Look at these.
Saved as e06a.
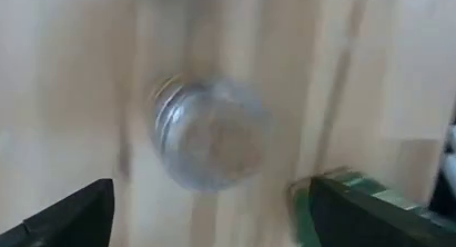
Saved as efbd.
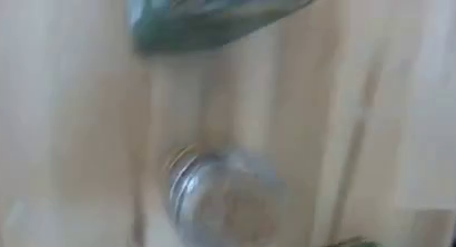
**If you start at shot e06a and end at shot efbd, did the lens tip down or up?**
up

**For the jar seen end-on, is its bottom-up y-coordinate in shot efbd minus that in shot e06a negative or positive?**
negative

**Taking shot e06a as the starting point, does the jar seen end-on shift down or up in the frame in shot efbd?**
down

